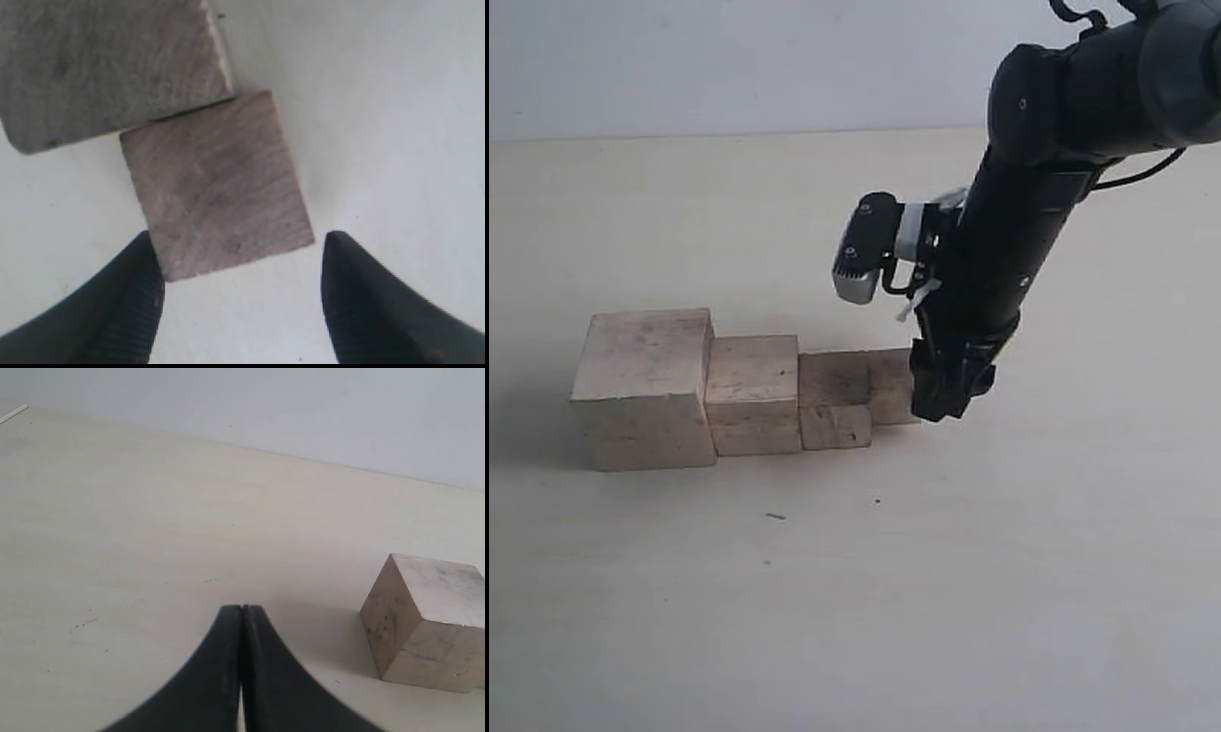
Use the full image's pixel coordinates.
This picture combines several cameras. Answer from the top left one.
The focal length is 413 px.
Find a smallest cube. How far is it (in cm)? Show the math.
Pixel: (218, 187)
Edge pixels: (193, 111), (241, 264)
Size in pixels = √((241 − 193)² + (264 − 111)²) = 160 px
Physical size ≈ 3.8 cm
Depth = focal length × physical size / size in pixels = 413 × 3.8 / 160 = 9.8 cm
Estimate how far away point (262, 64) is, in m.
0.137
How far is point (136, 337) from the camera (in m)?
0.093
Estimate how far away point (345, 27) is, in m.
0.134
